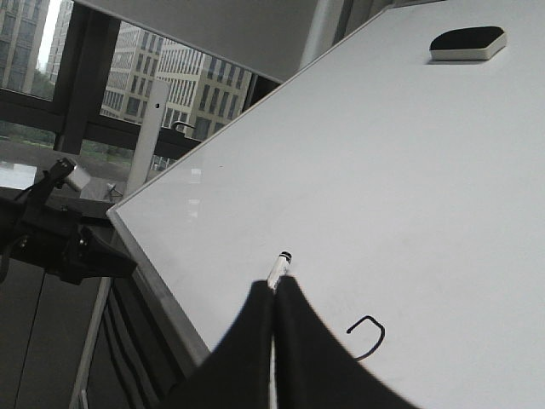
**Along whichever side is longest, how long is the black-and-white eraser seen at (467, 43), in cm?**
Looks like 11.7 centimeters.

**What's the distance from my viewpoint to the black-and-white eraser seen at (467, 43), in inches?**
The black-and-white eraser seen at (467, 43) sits about 26.2 inches away.

